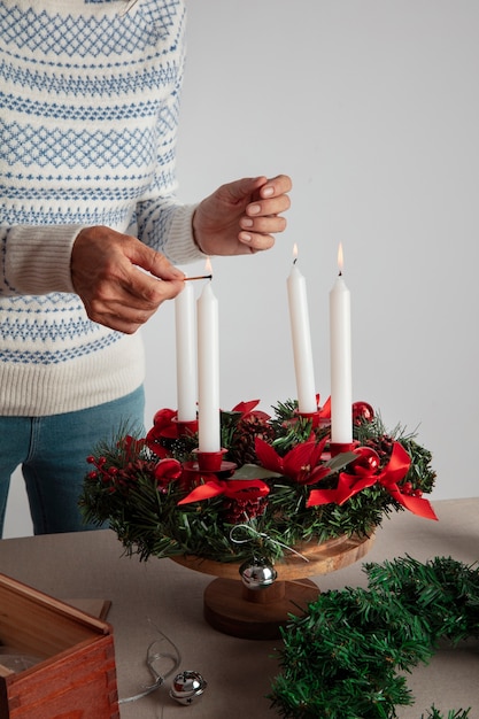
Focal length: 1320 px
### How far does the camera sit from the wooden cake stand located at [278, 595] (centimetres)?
~140.6 cm

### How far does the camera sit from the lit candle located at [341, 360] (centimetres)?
~136.1 cm

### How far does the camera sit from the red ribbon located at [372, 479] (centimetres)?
~131.1 cm

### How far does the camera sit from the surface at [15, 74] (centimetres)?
~173.0 cm

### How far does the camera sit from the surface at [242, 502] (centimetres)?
~130.4 cm

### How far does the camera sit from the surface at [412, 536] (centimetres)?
~160.6 cm

